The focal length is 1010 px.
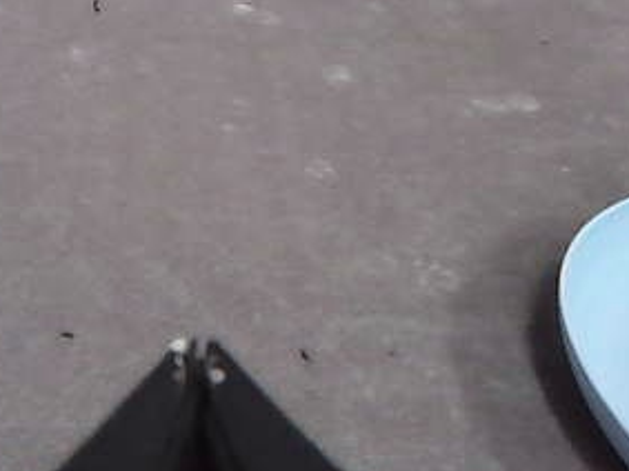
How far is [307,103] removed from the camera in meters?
0.446

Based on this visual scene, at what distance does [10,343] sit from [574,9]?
1.334ft

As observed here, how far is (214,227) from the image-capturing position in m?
0.357

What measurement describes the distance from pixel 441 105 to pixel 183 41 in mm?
125

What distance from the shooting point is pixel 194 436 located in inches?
4.35

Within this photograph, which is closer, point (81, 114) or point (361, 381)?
point (361, 381)

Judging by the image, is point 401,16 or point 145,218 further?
point 401,16

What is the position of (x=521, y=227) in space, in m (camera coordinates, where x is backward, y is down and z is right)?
(-0.392, -0.003, 0.077)

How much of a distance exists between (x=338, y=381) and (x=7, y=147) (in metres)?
0.161

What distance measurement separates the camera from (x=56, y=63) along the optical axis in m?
0.437

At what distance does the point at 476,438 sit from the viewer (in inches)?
11.77

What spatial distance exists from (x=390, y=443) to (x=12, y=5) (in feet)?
0.994

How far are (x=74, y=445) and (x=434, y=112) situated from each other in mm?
250

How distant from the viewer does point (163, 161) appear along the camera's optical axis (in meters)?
0.387

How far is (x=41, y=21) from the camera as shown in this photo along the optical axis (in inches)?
18.42

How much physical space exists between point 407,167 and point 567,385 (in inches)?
4.83

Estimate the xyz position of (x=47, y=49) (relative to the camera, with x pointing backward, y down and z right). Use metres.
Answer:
(-0.446, -0.084, -0.121)

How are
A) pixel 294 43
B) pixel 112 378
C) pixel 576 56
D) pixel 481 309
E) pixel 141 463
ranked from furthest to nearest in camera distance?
pixel 576 56 > pixel 294 43 > pixel 481 309 > pixel 112 378 > pixel 141 463

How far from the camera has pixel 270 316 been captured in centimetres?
32.5

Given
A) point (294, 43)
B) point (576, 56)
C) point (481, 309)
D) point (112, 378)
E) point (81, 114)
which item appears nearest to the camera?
point (112, 378)

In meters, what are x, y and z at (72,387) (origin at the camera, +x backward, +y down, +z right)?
(-0.284, 0.043, -0.069)

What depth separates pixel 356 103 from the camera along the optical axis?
454 mm
